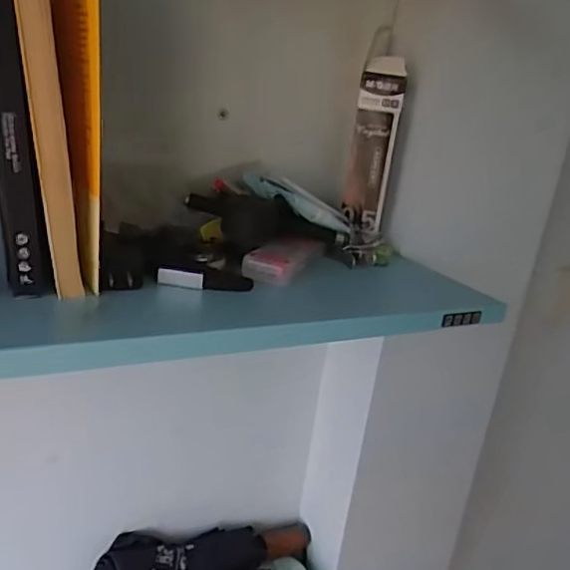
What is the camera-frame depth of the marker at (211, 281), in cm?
44.7
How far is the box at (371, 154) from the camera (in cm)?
61.7
